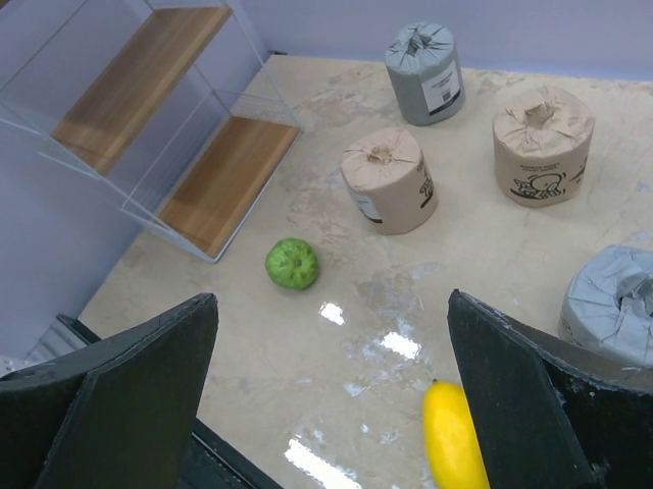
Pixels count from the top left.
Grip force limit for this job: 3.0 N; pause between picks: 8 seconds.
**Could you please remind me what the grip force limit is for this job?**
3.0 N

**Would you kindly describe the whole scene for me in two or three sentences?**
Several paper-wrapped rolls, some tan and some grey, stand on a glossy beige surface along with a round green item and a long yellow one. A clear-sided shelf unit with wooden boards is at the upper left. Two dark gripper fingers reach in from the bottom of the view.

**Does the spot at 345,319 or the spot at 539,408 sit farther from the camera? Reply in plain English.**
My answer is the spot at 345,319.

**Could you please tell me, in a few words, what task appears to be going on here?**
Possibly sorting or shelving items

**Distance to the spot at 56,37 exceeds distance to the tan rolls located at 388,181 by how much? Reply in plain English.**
13.2 centimetres more distance.

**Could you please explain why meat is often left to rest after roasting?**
Resting helps the meat keep more of its juices when it is sliced.

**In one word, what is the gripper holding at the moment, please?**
Nothing

